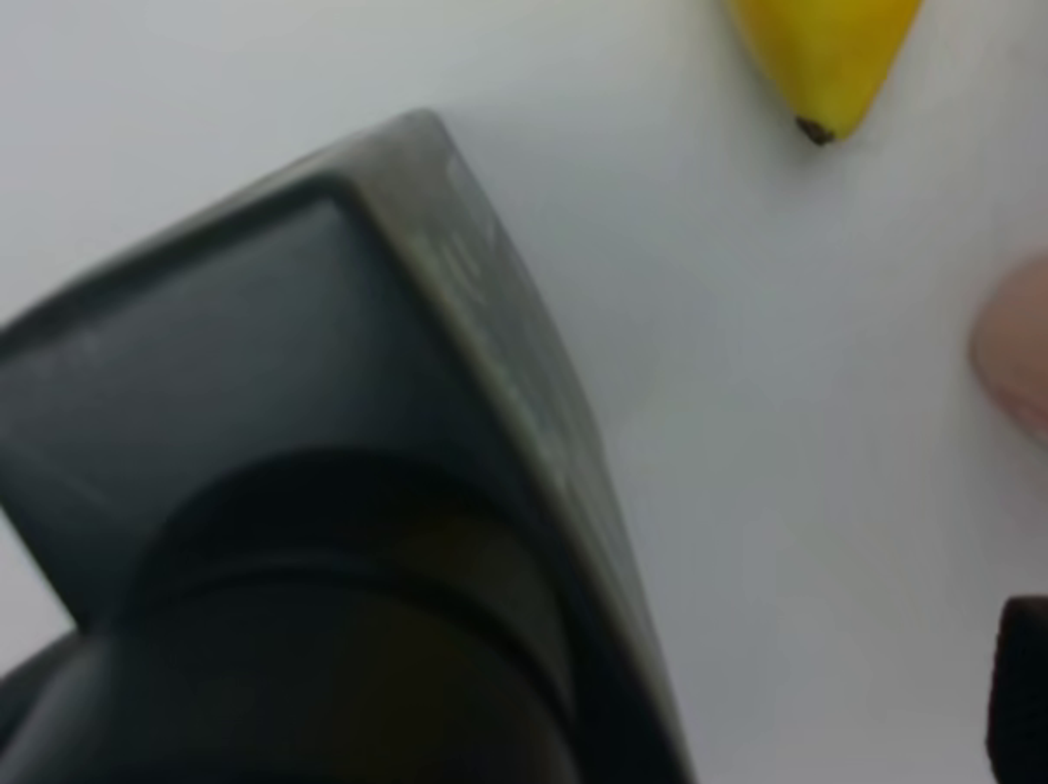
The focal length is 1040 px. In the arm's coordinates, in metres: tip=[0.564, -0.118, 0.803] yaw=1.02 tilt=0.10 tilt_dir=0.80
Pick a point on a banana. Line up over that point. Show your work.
Banana: pixel (825, 30)
Going straight down, the gripper lands at: (542, 414)
Error right in the picture ≈ 0.037 m
Error up in the picture ≈ 0.064 m
Picture right, in the arm's axes = (cos(yaw), sin(yaw)) = (cos(1.02), sin(1.02)) = (0.523, 0.852)
Picture up, in the arm's axes = (-sin(yaw), cos(yaw)) = (-0.852, 0.523)
Move = error right × picture right + error up × picture up = 0.037 × (0.523, 0.852) + 0.064 × (-0.852, 0.523) = (-0.035, 0.065) m
Target = tip + move = (0.564, -0.118) + (-0.035, 0.065) = (0.529, -0.053) m
Distance to move = √((-0.035)² + 0.065²) = 0.074 m
Lined up to begin with (within 0.02 m)? 0.074 ≥ 0.02, so no
